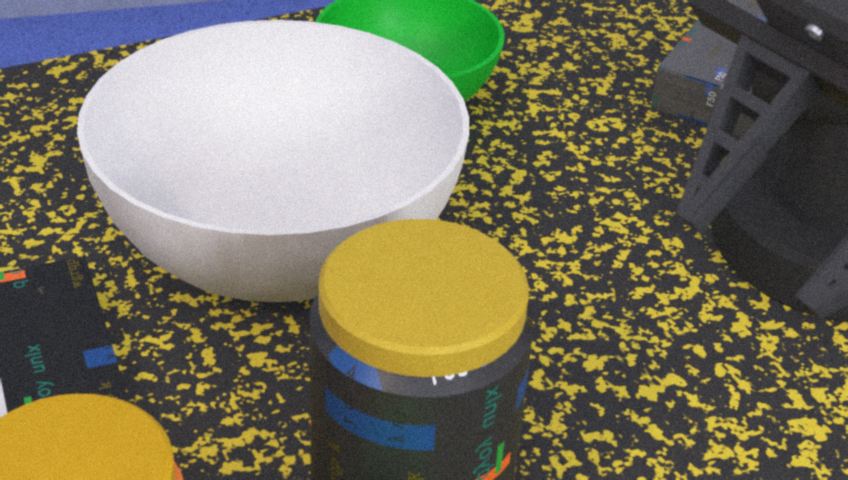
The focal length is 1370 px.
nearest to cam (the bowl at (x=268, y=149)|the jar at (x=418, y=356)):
The jar.
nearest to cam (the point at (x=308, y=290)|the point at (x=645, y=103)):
The point at (x=308, y=290).
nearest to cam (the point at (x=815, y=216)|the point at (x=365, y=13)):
The point at (x=815, y=216).
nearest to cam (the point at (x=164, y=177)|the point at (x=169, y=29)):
The point at (x=164, y=177).
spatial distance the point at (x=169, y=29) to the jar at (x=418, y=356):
226.3 centimetres.
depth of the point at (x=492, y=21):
84.3 centimetres.
